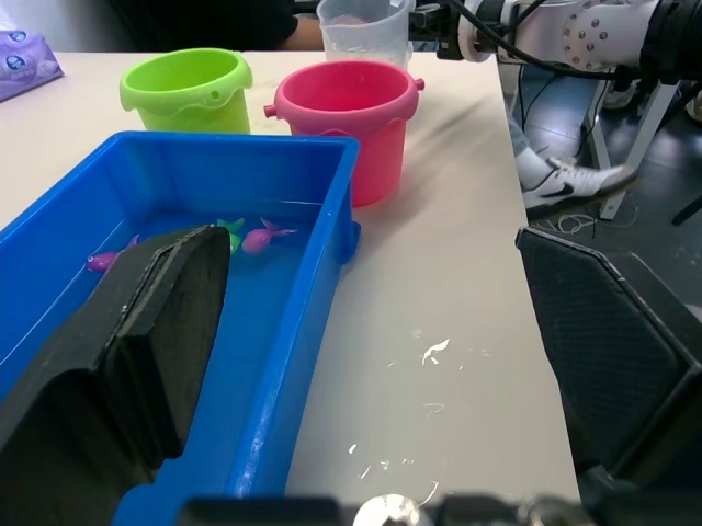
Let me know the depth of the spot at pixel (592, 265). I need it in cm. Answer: Its depth is about 7.1 cm.
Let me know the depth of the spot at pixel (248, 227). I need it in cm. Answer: Its depth is about 33.7 cm.
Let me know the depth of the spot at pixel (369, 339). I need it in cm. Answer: Its depth is about 27.0 cm.
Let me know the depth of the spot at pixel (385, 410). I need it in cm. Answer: Its depth is about 23.3 cm.
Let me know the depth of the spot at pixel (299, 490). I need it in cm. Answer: Its depth is about 20.4 cm.
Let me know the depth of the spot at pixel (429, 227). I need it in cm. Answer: Its depth is about 34.8 cm.
